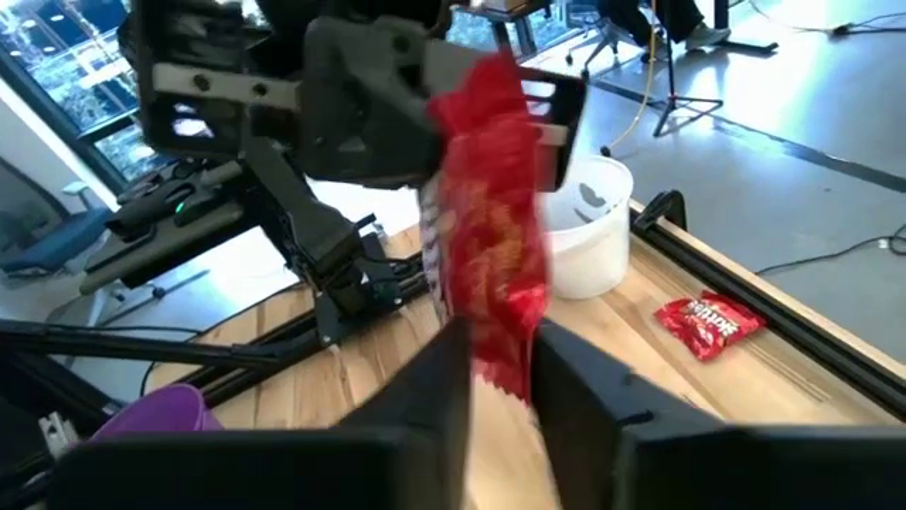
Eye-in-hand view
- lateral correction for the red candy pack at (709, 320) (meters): 0.229 to the right
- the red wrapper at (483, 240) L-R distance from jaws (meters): 0.006 to the left
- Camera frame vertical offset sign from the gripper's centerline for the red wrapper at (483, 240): up
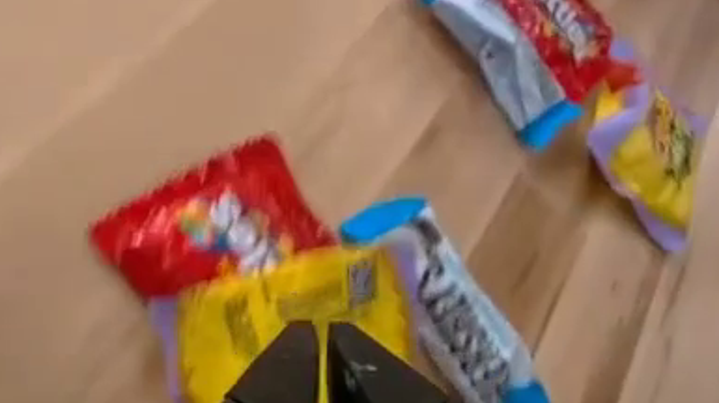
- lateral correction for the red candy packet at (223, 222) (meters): 0.025 to the left
